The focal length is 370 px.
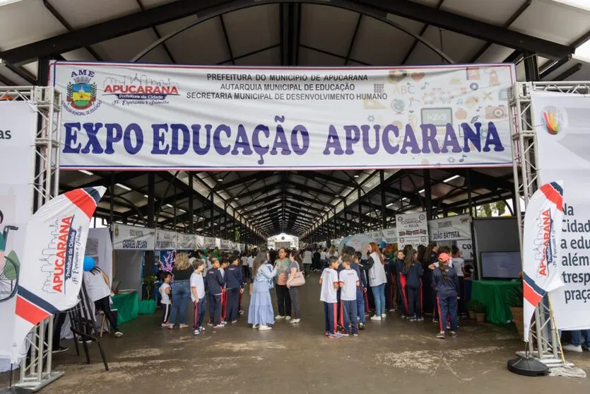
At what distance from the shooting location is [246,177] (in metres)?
21.1

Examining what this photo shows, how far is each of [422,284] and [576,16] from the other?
5.56m

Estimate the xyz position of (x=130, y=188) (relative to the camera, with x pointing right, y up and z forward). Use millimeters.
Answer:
(-7246, 373, 16500)

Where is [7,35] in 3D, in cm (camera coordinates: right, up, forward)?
(-409, 229, 533)

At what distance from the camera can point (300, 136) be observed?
5461 mm

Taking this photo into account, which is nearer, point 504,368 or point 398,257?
point 504,368

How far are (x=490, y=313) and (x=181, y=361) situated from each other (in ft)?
19.5

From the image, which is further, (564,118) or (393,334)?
(393,334)

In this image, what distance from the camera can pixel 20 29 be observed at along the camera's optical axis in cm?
530

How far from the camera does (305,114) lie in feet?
18.1

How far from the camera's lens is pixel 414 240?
1063 cm

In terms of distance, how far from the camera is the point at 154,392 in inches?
162

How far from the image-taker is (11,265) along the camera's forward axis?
4.38 m

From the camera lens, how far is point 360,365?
4902 mm

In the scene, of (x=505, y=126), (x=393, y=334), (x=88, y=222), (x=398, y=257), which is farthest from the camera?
(x=398, y=257)

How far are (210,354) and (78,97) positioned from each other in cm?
417

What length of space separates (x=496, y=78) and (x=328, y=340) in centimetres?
488

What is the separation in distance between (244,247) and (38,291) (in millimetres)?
31110

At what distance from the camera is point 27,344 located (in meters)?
4.49

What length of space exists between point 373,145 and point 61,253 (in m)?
4.24

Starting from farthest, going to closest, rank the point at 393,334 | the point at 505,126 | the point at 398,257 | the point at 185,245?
the point at 185,245 → the point at 398,257 → the point at 393,334 → the point at 505,126

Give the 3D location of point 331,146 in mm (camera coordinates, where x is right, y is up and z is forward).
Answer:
(536, 742, 5465)

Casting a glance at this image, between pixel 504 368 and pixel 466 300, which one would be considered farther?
pixel 466 300
